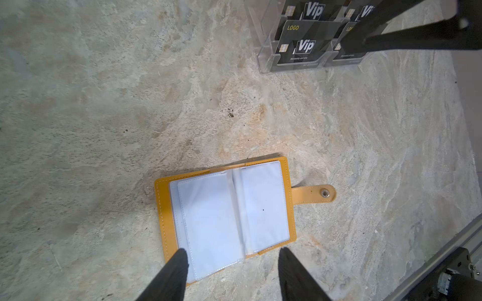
Q: Where does the strap sit, left or right, with respect to the gripper?
A: Right.
Q: Measure the gap from the fingertips to the mustard-yellow booklet wallet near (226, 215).
A: 89 mm.
Q: Along the gripper's pointing direction, how far is the fingertip plane from the strap?
A: 107 mm.
